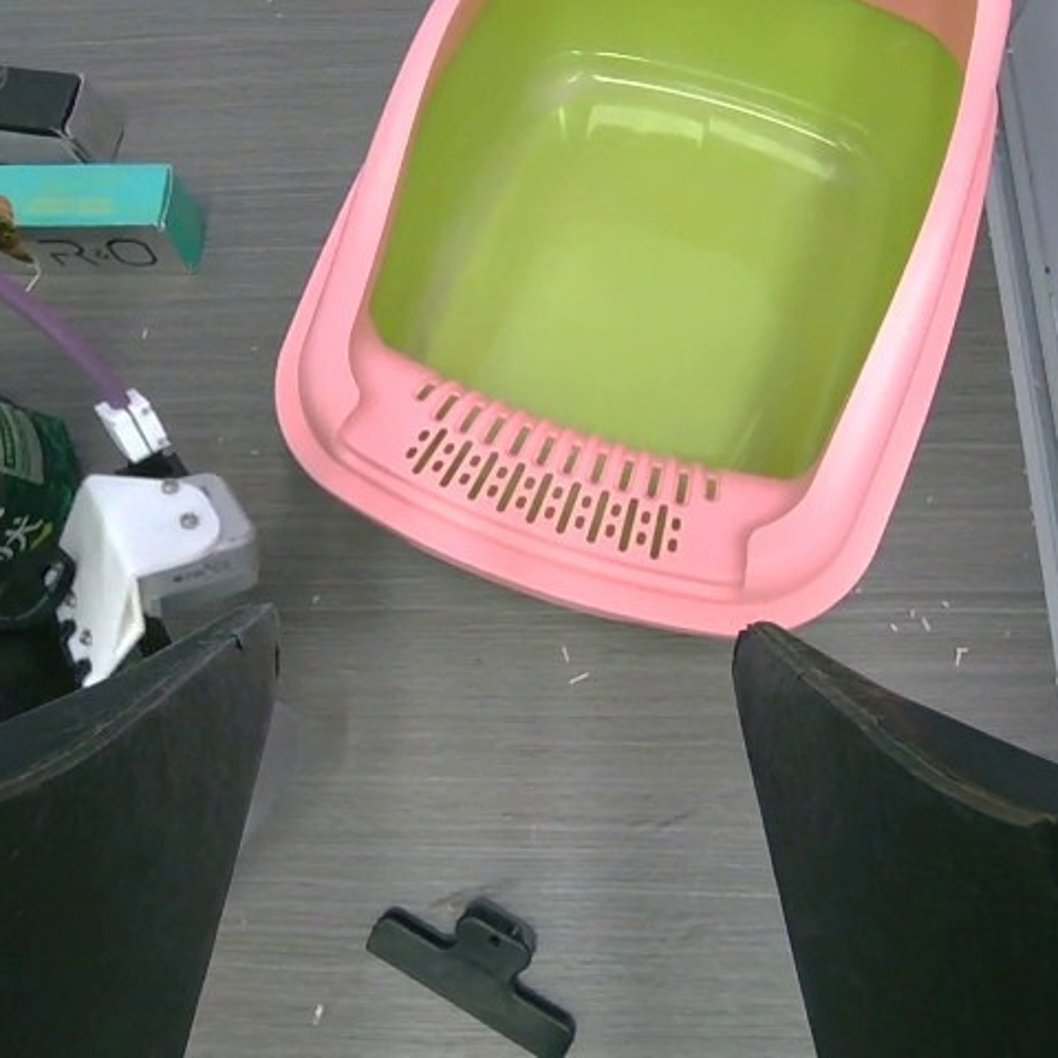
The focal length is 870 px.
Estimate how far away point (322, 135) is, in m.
0.534
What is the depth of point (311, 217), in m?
0.517
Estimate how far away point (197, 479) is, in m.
0.299
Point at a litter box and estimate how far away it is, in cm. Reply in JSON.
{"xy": [616, 347], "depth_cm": 48.0}
